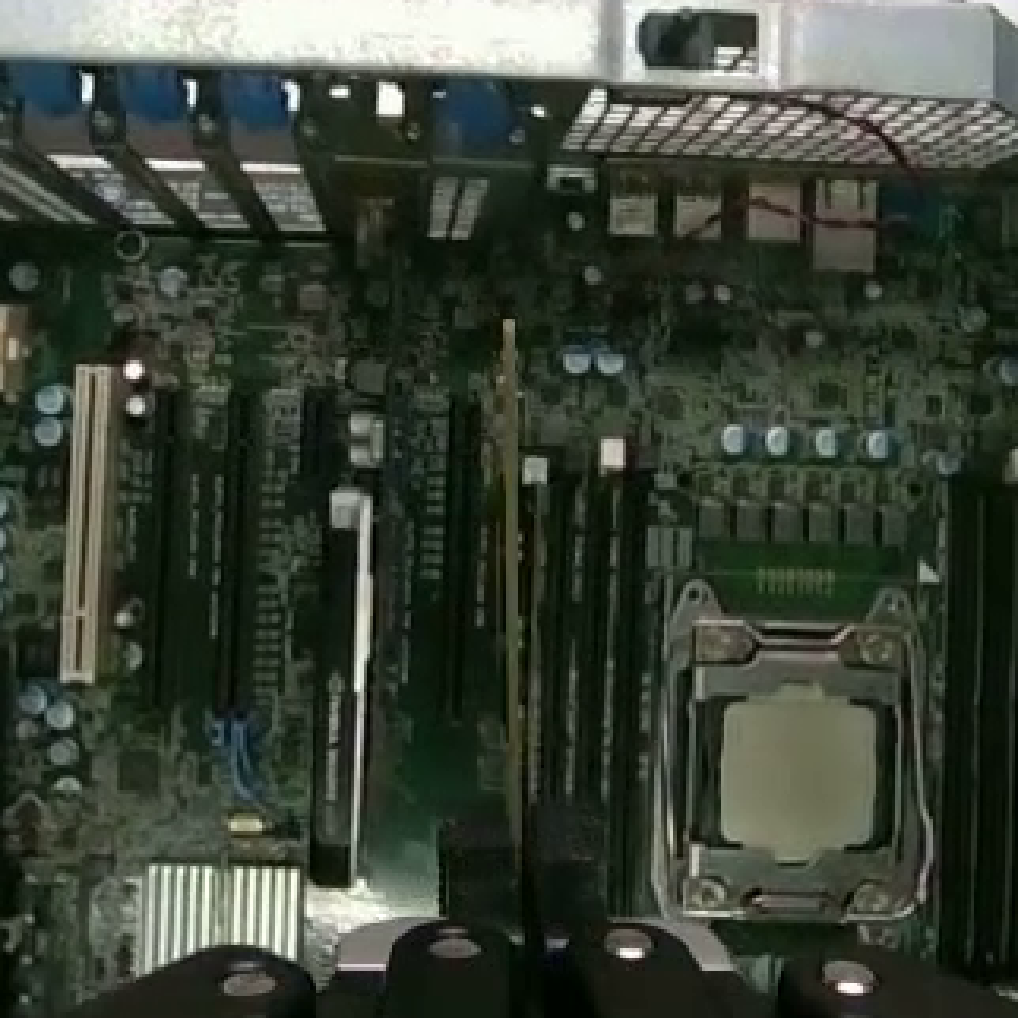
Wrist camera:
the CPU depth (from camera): 345 millimeters
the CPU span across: 43 millimeters
